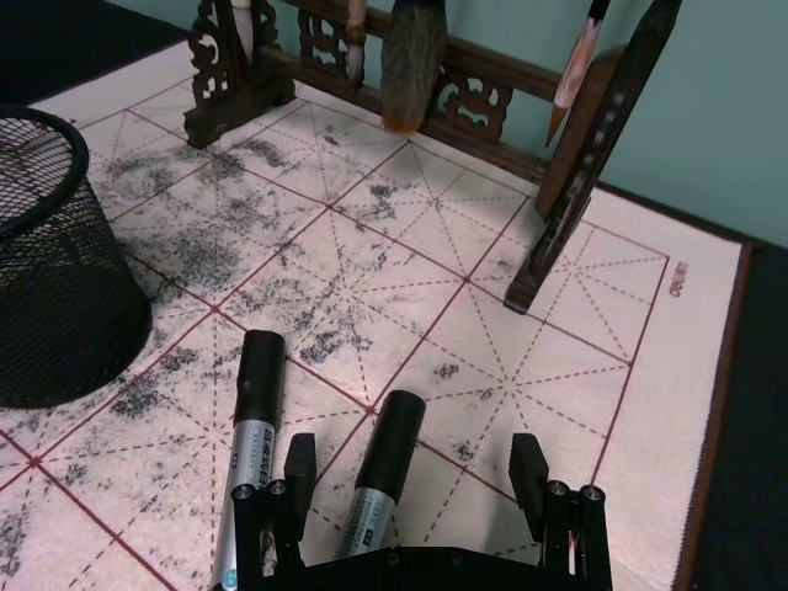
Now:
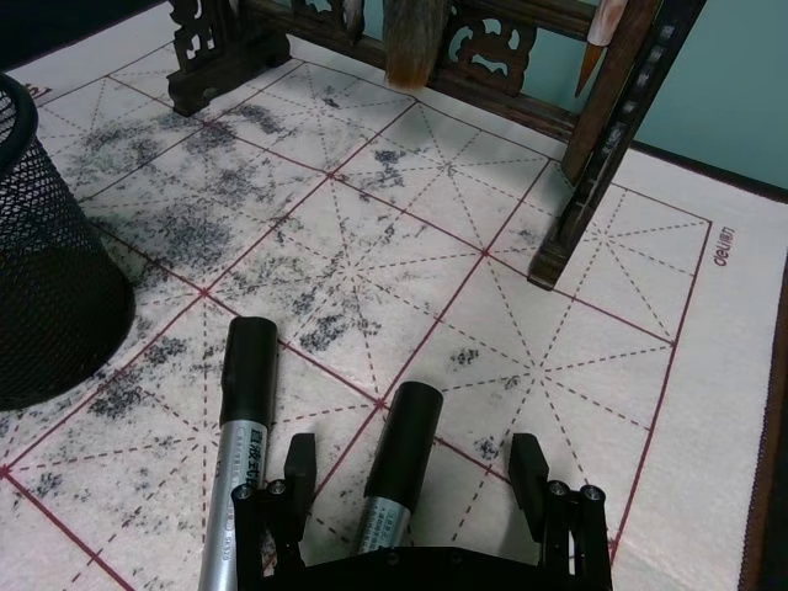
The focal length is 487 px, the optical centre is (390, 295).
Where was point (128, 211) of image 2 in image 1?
[146, 233]
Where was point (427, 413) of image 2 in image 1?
[412, 418]
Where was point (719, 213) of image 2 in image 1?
[676, 249]
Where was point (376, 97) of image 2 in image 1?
[372, 137]
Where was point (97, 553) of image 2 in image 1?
[119, 534]
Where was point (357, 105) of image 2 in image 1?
[355, 143]
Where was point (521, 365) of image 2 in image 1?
[495, 379]
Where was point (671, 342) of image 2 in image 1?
[628, 362]
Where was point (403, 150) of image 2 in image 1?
[395, 186]
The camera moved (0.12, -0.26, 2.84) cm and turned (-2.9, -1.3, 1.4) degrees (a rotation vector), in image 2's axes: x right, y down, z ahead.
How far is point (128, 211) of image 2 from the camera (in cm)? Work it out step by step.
In image 1: (146, 233)
Lens distortion: small
Corrected for the turn = (146, 233) rotated by (2.9, 1.3, -1.4) degrees = (156, 214)
Parallax in x = 156 - 128 = 28 px
Pixels from centre = 156 - 390 = -234 px
Depth = (focal length · move right - pixels from centre · move ahead) / parallax = (487 · 0.12 - (-234) · 2.84) / 28 = (58.44 - (-664.56)) / 28 = 723 / 28 = 25.8 cm
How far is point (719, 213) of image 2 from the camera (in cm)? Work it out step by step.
In image 1: (676, 249)
Lens distortion: small
Corrected for the turn = (676, 249) rotated by (2.9, 1.3, -1.4) degrees = (691, 216)
Parallax in x = 691 - 719 = -28 px
Pixels from centre = 691 - 390 = 301 px
Depth = (focal length · move right - pixels from centre · move ahead) / parallax = (487 · 0.12 - 301 · 2.84) / (-28) = (58.44 - 854.84) / (-28) = -796.4 / (-28) = 28.4 cm
